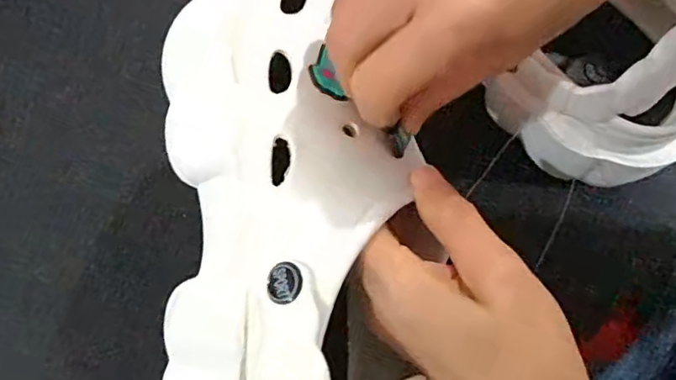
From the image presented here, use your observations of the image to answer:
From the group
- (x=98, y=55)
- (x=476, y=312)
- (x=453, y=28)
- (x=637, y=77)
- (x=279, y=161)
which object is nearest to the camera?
(x=453, y=28)

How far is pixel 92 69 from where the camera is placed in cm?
42.9

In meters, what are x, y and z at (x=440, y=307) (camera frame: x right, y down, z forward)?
(0.038, 0.043, 0.214)

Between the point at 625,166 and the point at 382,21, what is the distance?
6.79 inches

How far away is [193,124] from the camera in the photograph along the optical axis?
0.255 m

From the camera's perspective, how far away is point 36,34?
1.343 feet

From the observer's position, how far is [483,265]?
0.225m

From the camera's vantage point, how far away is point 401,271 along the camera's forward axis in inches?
8.61

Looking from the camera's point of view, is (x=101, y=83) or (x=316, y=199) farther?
(x=101, y=83)

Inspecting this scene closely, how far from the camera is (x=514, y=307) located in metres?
0.216

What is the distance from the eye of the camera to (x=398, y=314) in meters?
0.220

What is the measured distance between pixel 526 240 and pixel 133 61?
361mm

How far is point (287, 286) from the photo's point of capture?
217mm

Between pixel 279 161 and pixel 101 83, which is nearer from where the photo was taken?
pixel 279 161

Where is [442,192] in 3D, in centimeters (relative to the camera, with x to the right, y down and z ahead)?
(4.3, 0.1, 23.9)

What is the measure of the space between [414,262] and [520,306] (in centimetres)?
4.3

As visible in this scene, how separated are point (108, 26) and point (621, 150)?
352 mm

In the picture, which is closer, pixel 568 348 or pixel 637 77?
pixel 568 348

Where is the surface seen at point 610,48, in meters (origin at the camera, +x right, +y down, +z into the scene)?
(0.152, -0.079, 0.322)

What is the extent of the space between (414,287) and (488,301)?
0.028 meters

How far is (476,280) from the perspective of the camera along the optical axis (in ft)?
0.731

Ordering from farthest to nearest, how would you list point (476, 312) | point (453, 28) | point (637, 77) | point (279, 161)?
point (637, 77) → point (279, 161) → point (476, 312) → point (453, 28)
